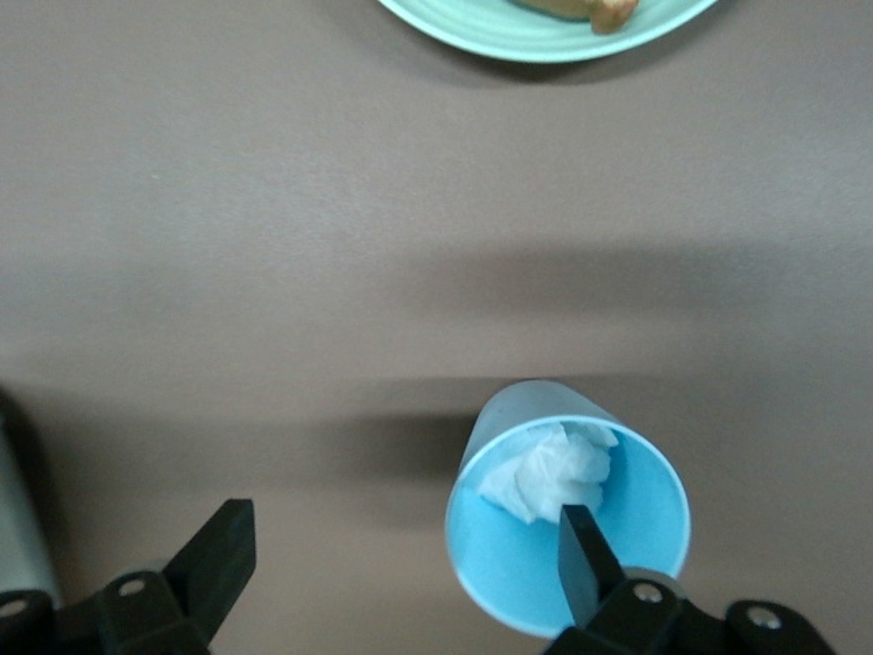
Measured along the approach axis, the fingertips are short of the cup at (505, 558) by 2.5 centimetres.
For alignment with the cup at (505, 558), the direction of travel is right.
